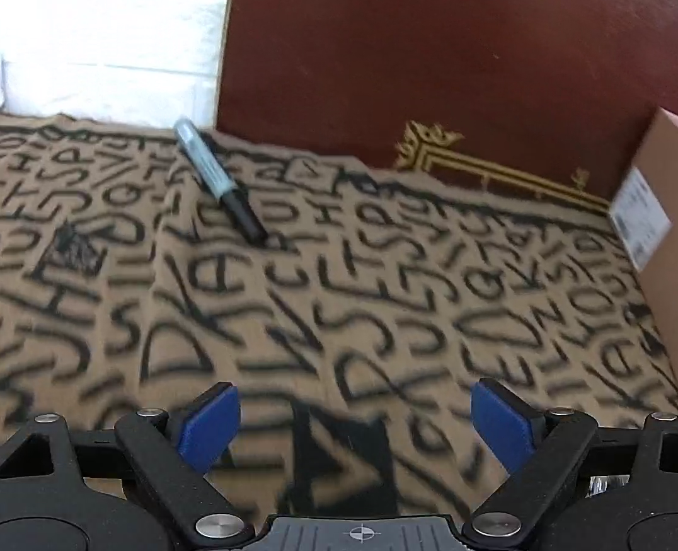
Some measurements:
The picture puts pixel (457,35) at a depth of 311 mm.
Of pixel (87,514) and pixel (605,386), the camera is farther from pixel (605,386).
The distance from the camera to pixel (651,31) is 278 mm.
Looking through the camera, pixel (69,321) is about 205 mm away.
